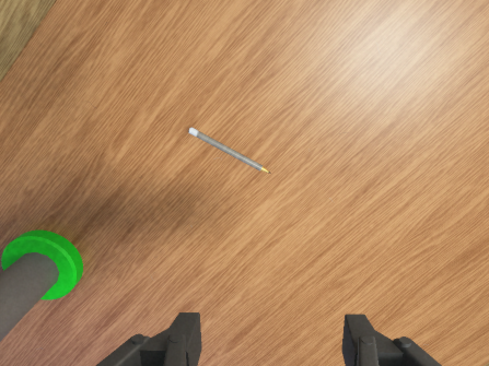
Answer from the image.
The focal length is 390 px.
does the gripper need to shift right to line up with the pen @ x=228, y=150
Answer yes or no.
no
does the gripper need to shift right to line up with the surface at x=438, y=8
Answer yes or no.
yes
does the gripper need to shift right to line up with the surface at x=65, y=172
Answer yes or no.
no
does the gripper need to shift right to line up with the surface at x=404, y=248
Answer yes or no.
yes
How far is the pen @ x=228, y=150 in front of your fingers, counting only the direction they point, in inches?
Close to 10.9 in.
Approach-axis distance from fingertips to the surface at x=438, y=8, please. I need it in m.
Approx. 0.278 m.
